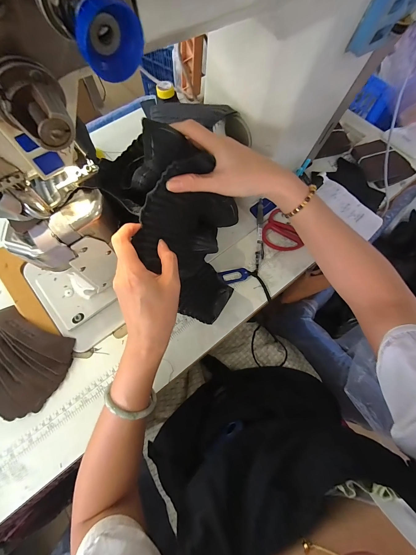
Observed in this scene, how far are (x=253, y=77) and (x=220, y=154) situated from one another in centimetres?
9.4

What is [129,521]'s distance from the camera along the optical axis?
0.253 m

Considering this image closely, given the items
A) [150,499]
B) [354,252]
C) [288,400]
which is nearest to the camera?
[354,252]

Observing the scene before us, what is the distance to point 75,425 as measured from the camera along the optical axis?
1.082 ft

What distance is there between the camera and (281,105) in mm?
272

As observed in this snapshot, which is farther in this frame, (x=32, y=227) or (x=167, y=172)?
(x=167, y=172)

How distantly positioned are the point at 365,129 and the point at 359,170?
0.445ft

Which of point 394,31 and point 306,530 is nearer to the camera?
point 306,530

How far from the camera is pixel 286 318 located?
601 millimetres

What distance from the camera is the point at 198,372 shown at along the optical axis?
20.22 inches

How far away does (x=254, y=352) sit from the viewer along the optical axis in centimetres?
52.1

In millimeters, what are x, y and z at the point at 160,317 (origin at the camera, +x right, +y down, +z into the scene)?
(-51, 42, 257)

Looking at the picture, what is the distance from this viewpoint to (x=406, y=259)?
2.186 feet

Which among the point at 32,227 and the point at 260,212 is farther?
the point at 260,212

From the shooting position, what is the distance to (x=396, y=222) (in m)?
0.661

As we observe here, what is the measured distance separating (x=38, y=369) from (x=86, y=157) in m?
0.295

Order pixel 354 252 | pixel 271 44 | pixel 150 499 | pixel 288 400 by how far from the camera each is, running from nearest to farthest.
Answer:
pixel 271 44, pixel 354 252, pixel 288 400, pixel 150 499

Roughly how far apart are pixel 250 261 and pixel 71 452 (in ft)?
1.244

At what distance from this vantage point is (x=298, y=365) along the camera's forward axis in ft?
1.757

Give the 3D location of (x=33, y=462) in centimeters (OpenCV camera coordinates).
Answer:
(-22.7, 24.1, 31.2)

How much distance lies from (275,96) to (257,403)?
0.454 metres

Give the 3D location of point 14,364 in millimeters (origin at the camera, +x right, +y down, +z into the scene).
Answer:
(-268, 120, 332)

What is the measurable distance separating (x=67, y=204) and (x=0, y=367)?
261 millimetres
